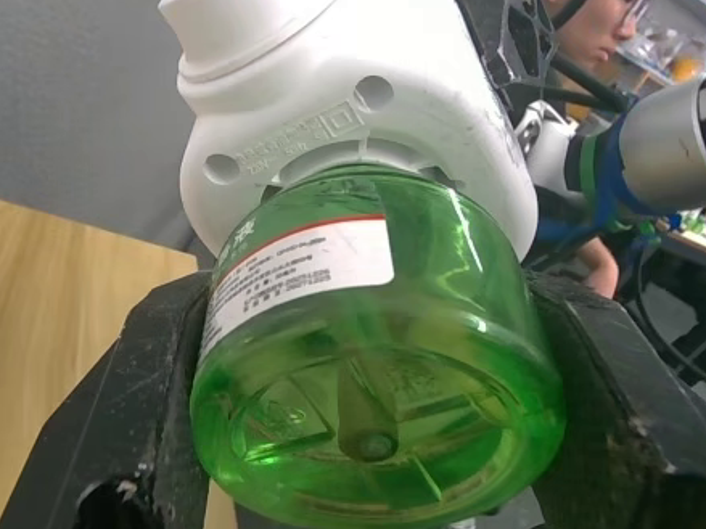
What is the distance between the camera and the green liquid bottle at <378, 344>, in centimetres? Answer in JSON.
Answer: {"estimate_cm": 6.5}
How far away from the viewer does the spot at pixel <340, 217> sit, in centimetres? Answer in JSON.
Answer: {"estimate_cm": 7.3}
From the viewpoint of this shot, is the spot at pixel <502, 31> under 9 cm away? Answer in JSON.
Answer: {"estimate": false}
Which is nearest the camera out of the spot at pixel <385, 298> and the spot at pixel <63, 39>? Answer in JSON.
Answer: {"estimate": "spot at pixel <385, 298>"}
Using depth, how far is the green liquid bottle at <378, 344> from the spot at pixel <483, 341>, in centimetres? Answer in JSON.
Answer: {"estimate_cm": 1.1}
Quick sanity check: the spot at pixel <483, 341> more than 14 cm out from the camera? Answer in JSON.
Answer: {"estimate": false}
